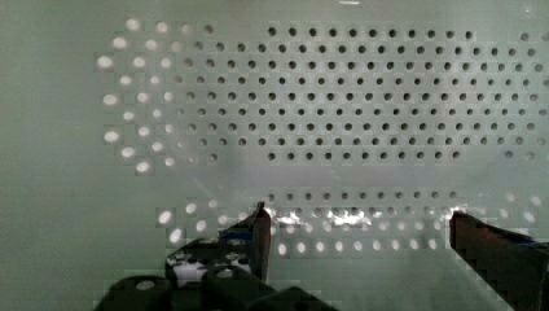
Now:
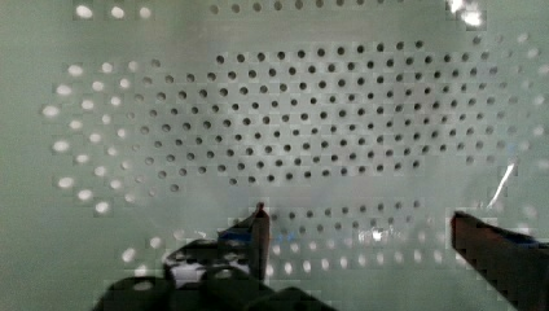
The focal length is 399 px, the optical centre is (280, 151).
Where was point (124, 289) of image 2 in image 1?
on the gripper
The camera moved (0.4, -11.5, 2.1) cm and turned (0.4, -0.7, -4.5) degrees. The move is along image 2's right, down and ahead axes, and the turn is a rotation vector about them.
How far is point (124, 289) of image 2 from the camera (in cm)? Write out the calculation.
In image 1: it moves with the camera, so can't triangulate
Depth ≈ 9.8 cm
